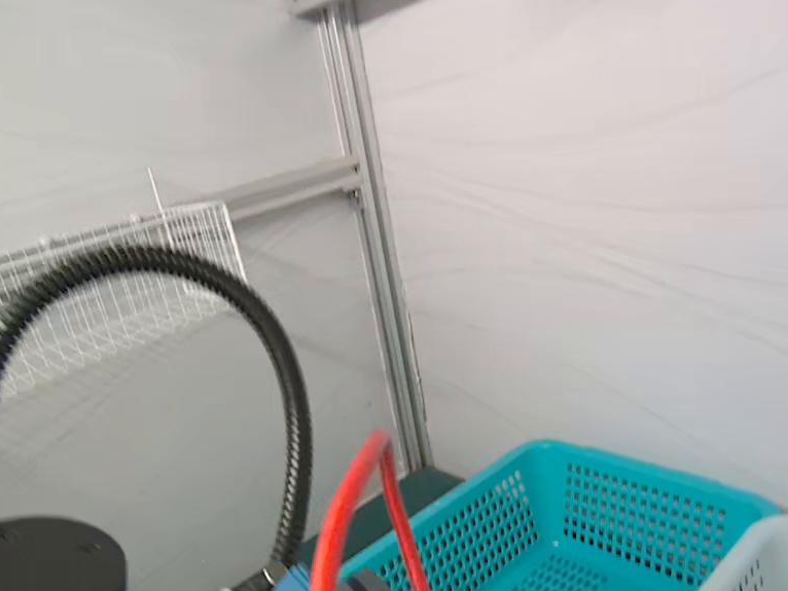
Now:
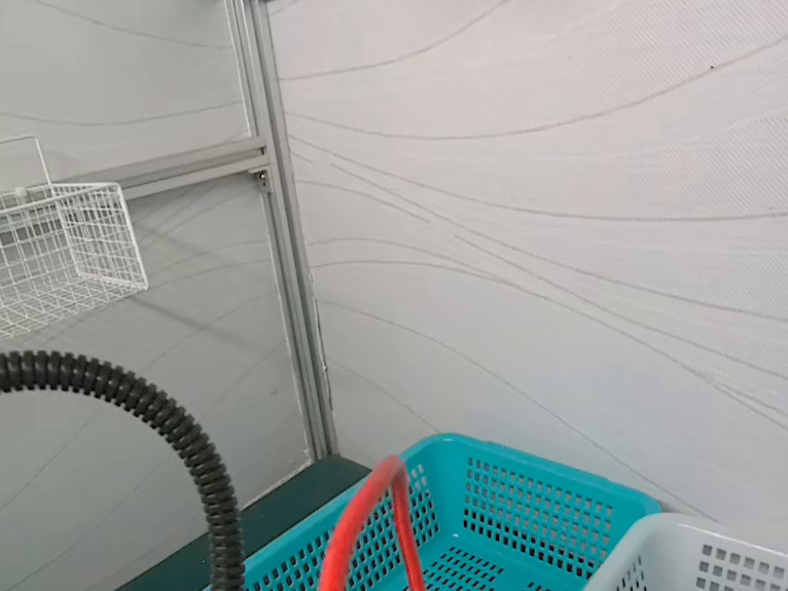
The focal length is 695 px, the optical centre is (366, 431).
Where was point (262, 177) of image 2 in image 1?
[356, 194]
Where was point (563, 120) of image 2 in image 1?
[662, 112]
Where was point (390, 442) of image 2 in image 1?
[485, 451]
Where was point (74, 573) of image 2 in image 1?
[181, 578]
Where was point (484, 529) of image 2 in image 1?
[585, 537]
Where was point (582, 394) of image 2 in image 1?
[690, 394]
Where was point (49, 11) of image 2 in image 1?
[160, 50]
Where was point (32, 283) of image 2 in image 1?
[144, 302]
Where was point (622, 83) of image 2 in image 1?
[726, 68]
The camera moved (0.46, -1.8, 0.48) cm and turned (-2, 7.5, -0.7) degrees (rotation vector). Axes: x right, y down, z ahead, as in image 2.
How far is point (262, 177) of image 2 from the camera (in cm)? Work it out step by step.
Match in image 1: (356, 194)
Lens distortion: small, but non-square pixels can throw off triangulation
Depth: about 83.5 cm
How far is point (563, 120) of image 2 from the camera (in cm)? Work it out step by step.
Match in image 1: (662, 112)
Lens distortion: small, but non-square pixels can throw off triangulation
Depth: about 56.7 cm
